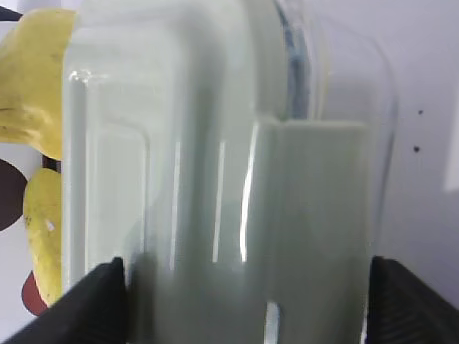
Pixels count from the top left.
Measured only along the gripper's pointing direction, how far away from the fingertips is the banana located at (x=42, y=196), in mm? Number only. 176
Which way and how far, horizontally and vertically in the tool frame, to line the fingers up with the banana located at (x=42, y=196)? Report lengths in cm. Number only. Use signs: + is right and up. (-12.1, -5.6)
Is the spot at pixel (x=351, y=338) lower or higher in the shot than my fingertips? lower
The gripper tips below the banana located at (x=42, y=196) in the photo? yes
